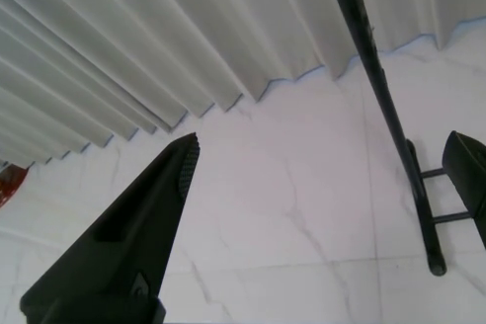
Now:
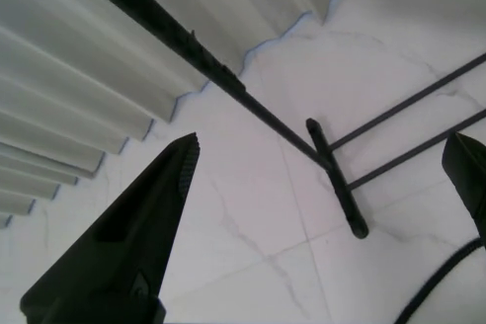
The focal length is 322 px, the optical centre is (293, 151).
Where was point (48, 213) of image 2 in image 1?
[121, 153]
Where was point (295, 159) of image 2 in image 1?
[381, 175]
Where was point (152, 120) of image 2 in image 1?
[241, 94]
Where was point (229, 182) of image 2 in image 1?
[305, 176]
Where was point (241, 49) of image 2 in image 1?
[349, 52]
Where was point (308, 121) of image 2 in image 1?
[407, 141]
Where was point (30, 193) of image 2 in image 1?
[112, 128]
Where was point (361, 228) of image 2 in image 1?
[441, 265]
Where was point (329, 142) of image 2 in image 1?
[422, 169]
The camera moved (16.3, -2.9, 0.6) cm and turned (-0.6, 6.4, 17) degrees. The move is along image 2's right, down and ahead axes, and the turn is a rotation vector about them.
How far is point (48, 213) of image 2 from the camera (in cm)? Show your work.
Match in image 1: (121, 153)
Lens distortion: small
With the camera's turn undone = (121, 153) rotated by (0.6, -6.4, -17) degrees = (81, 209)
Disparity in x = 81 - 48 = 33 px
Pixels from centre = 81 - 293 = -212 px
Depth = (focal length × move right - pixels from centre × move ahead) / disparity = (322 × 16.3 - (-212) × 0.6) / 33 = (5248.6 - (-127.2)) / 33 = 5375.8 / 33 = 162.9 cm
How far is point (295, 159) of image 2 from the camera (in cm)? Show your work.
Match in image 1: (381, 175)
Lens distortion: small
With the camera's turn undone = (381, 175) rotated by (0.6, -6.4, -17) degrees = (346, 150)
Disparity in x = 346 - 295 = 51 px
Pixels from centre = 346 - 293 = 53 px
Depth = (focal length × move right - pixels from centre × move ahead) / disparity = (322 × 16.3 - 53 × 0.6) / 51 = (5248.6 - 31.8) / 51 = 5216.8 / 51 = 102.3 cm
